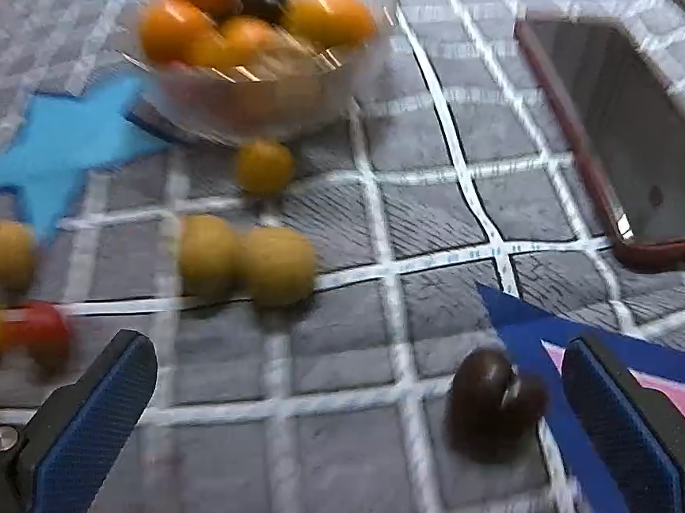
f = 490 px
If you widened the canvas to add room next to the dark phone on the side away from the yellow-green fruit at (279,259), which edge would you extend, right or left? right
In a mirror-image copy of this picture, where would the dark phone be relative to the yellow-green fruit at (279,259): left or right? left
If the yellow-green fruit at (279,259) were tagged 'large' and the dark phone tagged 'small', would the tags be wrong? yes
Compared with the yellow-green fruit at (279,259), is the dark phone the object that calls for a wider grip from the robot hand? yes
